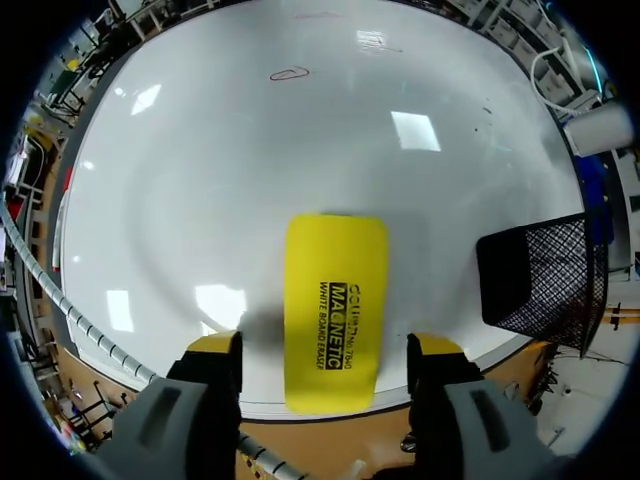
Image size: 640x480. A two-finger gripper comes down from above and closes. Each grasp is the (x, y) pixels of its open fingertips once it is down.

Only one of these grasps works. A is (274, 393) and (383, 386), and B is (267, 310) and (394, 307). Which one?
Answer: B

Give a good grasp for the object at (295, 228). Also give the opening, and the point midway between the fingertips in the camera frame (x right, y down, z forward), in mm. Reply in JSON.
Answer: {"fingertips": [[270, 315], [391, 315]], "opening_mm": 71, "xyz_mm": [4, 41, 115]}

